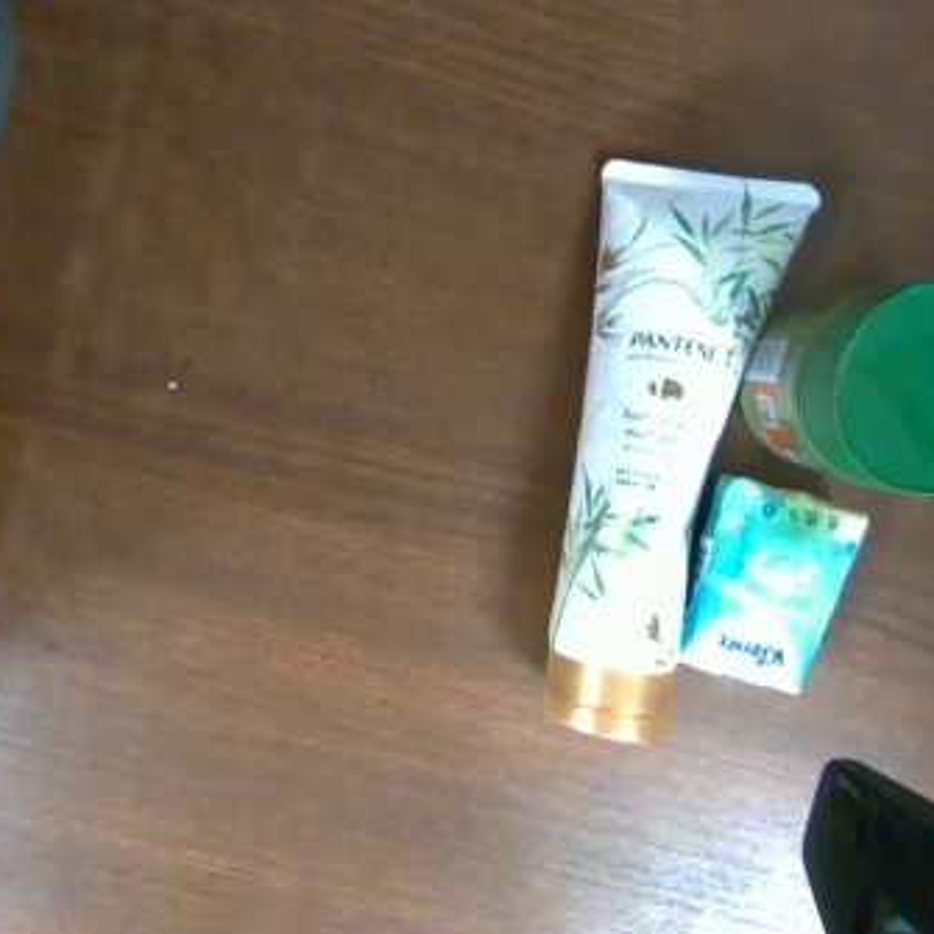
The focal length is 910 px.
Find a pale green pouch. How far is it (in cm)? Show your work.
Location: (784, 539)
Edge pixels: (744, 682), (795, 494)
Size in pixels = √((795 - 744)² + (682 - 494)²) = 195 px
Real size ≈ 7.5 cm
Distance = focal length · real size / size in pixels = 910 · 7.5 / 195 = 35.0 cm
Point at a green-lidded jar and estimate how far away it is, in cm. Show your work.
Location: (896, 383)
Edge pixels: (896, 288), (896, 489)
Size in pixels = 489 - 288 = 201 px
Real size ≈ 6.1 cm
Distance = focal length · real size / size in pixels = 910 · 6.1 / 201 = 27.6 cm
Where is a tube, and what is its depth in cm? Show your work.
Location: (703, 230)
Edge pixels: (641, 739), (712, 178)
Size in pixels = √((712 - 641)² + (739 - 178)²) = 565 px
Real size ≈ 20.9 cm
Distance = focal length · real size / size in pixels = 910 · 20.9 / 565 = 33.7 cm
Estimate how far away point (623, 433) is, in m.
0.33
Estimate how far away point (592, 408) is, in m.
0.34
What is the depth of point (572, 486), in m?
0.34
